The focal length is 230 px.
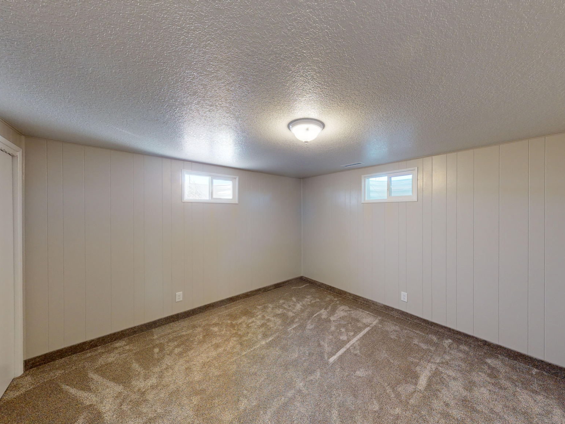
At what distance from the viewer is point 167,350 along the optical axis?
255cm

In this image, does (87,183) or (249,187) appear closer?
(87,183)

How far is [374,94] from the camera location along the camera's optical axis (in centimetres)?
138

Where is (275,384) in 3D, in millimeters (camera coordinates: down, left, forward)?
(1486, 38, 1978)

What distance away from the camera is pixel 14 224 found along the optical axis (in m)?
2.20

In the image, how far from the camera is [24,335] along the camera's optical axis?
234cm

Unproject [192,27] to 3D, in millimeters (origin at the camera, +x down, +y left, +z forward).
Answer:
(-734, 346, 938)

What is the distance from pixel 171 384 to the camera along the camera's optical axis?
2054 mm

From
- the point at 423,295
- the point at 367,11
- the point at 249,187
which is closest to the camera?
the point at 367,11

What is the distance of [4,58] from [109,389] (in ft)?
7.76

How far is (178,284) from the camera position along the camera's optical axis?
327 cm

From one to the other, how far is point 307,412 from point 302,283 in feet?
9.70

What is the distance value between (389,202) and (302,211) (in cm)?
193

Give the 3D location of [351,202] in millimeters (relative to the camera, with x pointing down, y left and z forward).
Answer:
(-154, -1228, 3828)

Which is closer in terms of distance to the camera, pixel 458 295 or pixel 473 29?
pixel 473 29

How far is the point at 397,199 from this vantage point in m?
3.16

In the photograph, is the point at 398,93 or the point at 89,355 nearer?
the point at 398,93

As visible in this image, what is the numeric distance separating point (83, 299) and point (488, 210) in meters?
4.50

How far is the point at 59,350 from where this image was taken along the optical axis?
2473 millimetres

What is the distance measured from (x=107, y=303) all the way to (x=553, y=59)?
410 centimetres

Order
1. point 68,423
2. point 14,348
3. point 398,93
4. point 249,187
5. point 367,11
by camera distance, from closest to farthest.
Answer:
point 367,11 < point 398,93 < point 68,423 < point 14,348 < point 249,187

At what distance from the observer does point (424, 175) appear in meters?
2.87

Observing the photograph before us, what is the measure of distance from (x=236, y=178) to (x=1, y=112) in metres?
2.44
